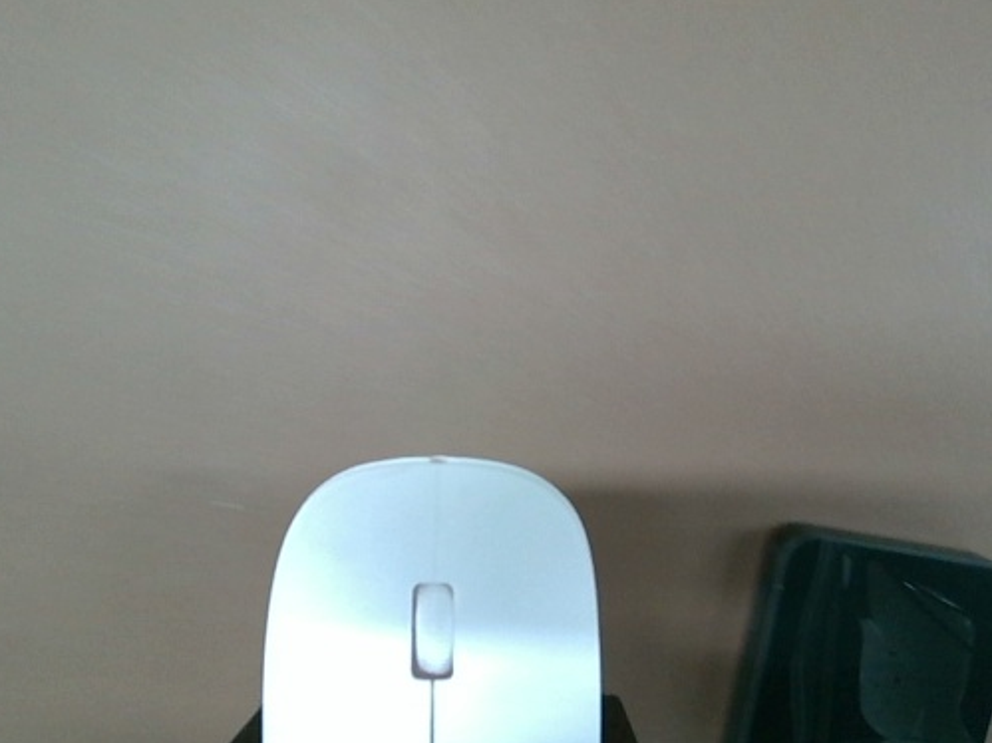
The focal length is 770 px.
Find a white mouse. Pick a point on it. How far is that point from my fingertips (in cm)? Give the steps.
Where the fingertips would meet: pixel (440, 732), depth ≈ 16.4 cm
White mouse: pixel (432, 672), depth ≈ 12.6 cm
Ahead = object depth − fingertip depth = 12.6 − 16.4 = -3.8 cm
Right of the fingertips ≈ 0.1 cm
Down from the fingertips ≈ -2.5 cm
Distance = √(ahead² + right² + down²) = √((-3.8)² + 0.1² + (-2.5)²) = 4.5 cm
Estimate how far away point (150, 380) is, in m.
0.232
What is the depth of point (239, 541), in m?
0.238
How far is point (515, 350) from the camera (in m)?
0.232
